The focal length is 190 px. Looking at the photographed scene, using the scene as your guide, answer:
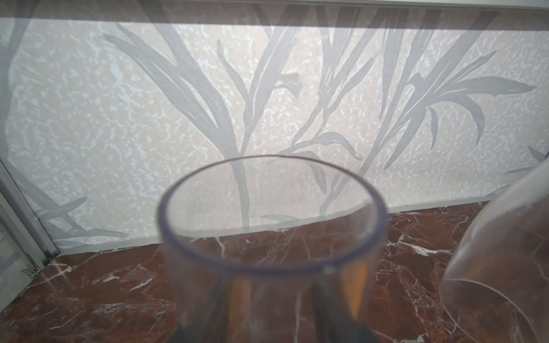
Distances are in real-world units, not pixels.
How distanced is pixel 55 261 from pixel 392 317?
0.565m

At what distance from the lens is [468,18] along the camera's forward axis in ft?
1.134

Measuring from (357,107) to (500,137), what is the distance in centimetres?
39.9

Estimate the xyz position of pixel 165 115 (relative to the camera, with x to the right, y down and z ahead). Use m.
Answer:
(-0.186, -0.089, 0.332)

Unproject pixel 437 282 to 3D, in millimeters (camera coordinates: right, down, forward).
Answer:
(257, 164, 300)

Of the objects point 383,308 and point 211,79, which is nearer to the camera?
point 383,308

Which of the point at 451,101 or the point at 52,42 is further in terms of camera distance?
the point at 451,101

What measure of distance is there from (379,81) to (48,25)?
1.711 feet

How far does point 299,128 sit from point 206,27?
21.7 centimetres

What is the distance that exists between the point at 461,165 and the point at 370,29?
0.405 meters

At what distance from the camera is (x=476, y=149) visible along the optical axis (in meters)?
0.472

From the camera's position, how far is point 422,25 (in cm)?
33.9

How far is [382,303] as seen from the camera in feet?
0.907

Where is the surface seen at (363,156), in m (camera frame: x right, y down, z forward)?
(0.201, -0.029, 0.429)

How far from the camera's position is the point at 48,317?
26.8 centimetres

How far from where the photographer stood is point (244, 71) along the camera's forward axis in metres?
0.325

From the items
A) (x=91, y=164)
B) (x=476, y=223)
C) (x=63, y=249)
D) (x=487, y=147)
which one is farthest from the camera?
(x=487, y=147)

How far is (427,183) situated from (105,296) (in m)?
0.693

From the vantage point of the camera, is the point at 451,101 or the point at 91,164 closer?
the point at 91,164

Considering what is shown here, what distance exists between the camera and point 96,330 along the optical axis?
254 millimetres

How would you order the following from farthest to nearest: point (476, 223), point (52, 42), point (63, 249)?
point (63, 249) > point (52, 42) > point (476, 223)

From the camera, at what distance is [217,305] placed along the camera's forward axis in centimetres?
7.7

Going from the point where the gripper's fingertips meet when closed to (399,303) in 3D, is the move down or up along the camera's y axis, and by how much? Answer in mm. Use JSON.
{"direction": "down", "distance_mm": 128}

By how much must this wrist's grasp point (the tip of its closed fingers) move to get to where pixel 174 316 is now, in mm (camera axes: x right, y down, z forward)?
(-137, 139, 173)

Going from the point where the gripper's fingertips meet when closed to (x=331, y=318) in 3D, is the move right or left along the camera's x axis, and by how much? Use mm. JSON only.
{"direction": "right", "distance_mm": 21}

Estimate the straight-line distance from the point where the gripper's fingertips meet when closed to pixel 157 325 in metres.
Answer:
0.268

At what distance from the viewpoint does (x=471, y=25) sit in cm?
35.2
